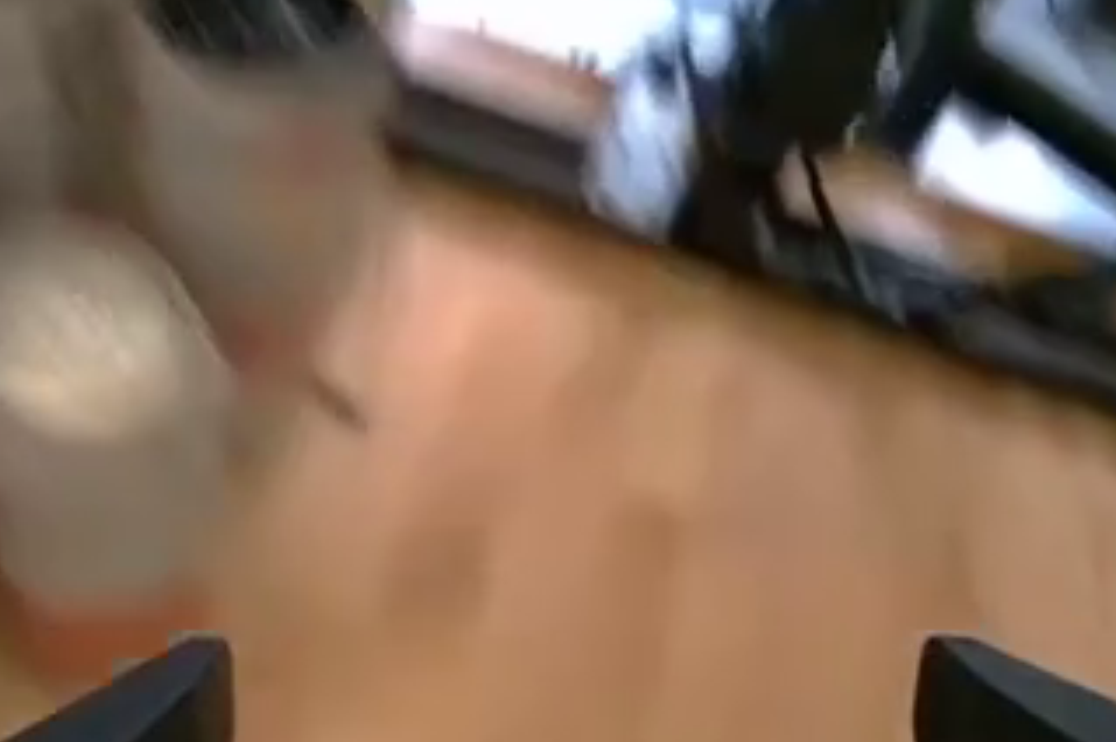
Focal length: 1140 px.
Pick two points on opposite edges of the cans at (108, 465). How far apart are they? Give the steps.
Actual size ≈ 10.0 cm
Edge pixels: (8, 231), (166, 601)
Size in pixels = √((166 − 8)² + (601 − 231)²) = 402 px
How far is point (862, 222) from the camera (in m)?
0.752
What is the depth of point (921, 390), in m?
0.692
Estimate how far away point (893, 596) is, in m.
0.596
